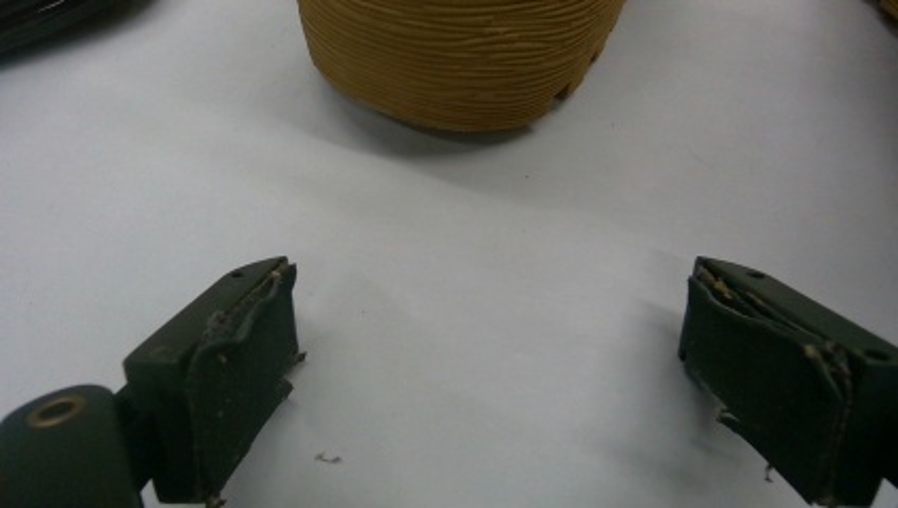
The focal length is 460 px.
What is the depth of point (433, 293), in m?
0.11
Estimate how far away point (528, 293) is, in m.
0.11
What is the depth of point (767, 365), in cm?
6.5
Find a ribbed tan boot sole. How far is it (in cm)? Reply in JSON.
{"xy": [456, 58], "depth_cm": 10.2}
